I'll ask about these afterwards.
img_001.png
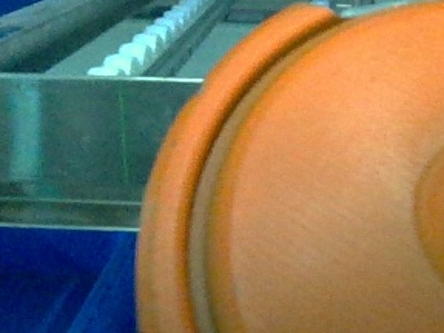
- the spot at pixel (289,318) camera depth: 2.7 inches
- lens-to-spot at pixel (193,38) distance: 26.1 inches
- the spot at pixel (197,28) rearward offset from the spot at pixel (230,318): 24.1 inches
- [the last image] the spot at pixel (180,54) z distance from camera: 24.1 inches
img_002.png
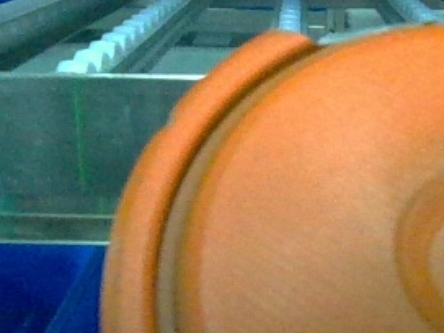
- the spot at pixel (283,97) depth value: 3.1 inches
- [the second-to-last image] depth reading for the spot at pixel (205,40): 29.1 inches
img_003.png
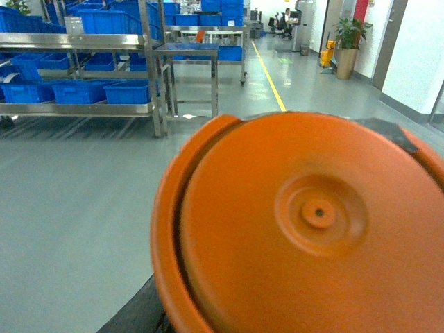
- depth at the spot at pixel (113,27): 80.8 inches
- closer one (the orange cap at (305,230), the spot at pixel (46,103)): the orange cap at (305,230)
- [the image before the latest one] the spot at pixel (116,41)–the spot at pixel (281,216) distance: 20.5 inches
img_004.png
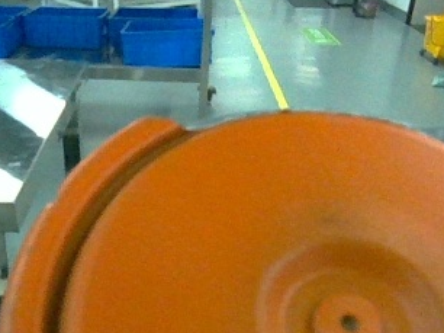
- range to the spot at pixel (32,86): 39.4 inches
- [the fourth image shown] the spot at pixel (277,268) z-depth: 3.1 inches
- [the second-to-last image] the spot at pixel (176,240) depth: 2.7 inches
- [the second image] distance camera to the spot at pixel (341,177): 2.9 inches
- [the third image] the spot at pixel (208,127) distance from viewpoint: 3.3 inches
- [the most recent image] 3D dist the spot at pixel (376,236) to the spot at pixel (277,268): 0.6 inches
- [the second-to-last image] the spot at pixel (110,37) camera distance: 81.3 inches
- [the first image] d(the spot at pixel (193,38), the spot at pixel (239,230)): 24.0 inches
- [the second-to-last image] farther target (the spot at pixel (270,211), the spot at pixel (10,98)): the spot at pixel (10,98)
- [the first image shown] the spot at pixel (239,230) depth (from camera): 2.9 inches
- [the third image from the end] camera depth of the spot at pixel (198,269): 2.8 inches
